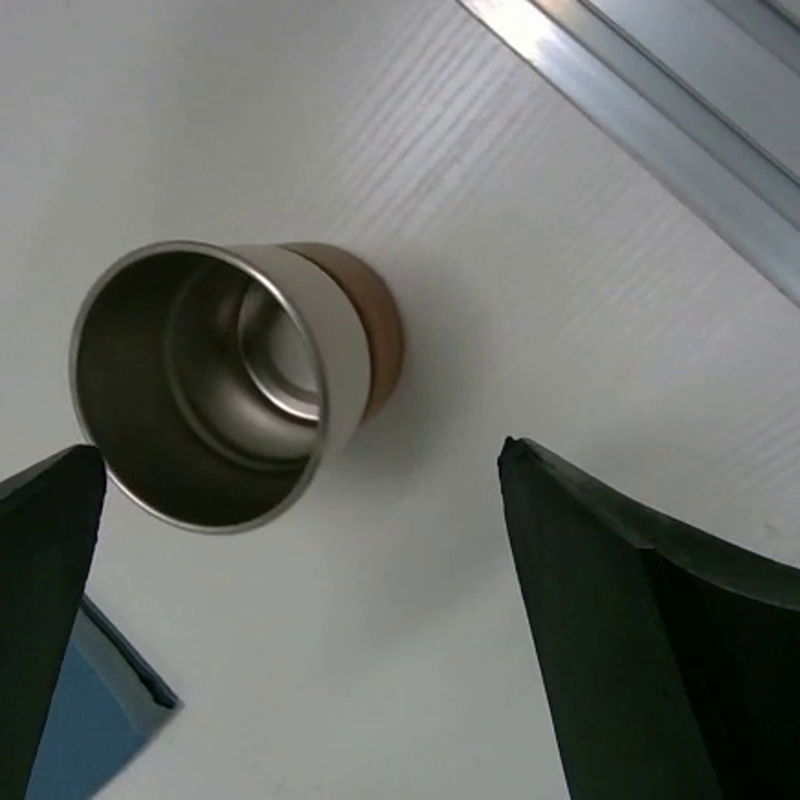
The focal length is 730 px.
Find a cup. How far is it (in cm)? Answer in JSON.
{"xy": [232, 364], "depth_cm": 26.0}
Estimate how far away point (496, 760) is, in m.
0.268
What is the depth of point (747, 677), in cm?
6.2
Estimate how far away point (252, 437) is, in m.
0.246
